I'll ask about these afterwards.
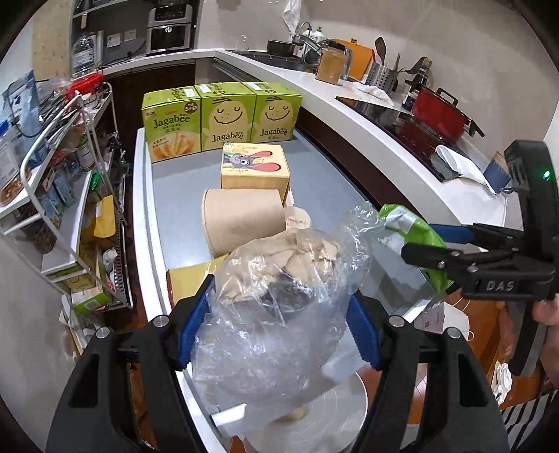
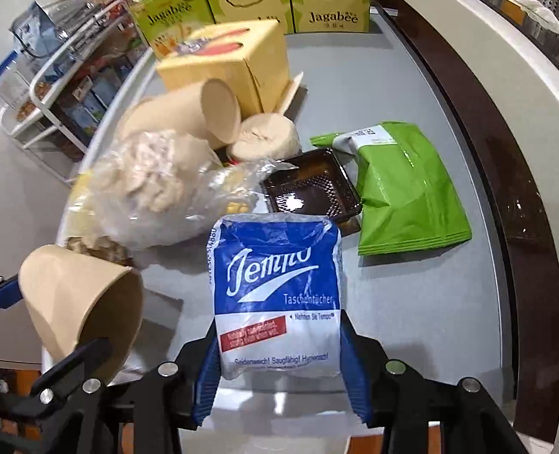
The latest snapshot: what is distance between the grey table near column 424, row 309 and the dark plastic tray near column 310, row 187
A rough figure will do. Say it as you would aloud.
one hundred ten millimetres
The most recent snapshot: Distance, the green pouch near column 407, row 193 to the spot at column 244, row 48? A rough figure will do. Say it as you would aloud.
one hundred fifty millimetres
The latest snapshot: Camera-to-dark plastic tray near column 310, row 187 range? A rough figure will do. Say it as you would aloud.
one hundred seventy-five millimetres
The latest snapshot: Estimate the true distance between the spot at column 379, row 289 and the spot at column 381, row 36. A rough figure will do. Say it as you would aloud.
three hundred thirty-eight millimetres
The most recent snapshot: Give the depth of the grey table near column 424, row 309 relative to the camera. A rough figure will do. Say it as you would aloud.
one hundred forty-three millimetres
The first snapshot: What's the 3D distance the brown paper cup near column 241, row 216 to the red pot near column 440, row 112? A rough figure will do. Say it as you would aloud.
six hundred seventy millimetres
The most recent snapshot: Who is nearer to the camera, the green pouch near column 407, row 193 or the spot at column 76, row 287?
the spot at column 76, row 287
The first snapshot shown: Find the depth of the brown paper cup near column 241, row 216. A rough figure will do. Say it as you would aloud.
two hundred twenty-five millimetres
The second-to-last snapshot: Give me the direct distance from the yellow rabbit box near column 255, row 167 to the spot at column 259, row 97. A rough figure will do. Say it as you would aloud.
one hundred ninety-two millimetres
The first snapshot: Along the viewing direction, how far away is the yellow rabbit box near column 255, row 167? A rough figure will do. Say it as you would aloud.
two hundred fifty-five millimetres
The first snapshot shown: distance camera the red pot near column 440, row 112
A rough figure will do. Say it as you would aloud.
four hundred thirty-eight millimetres
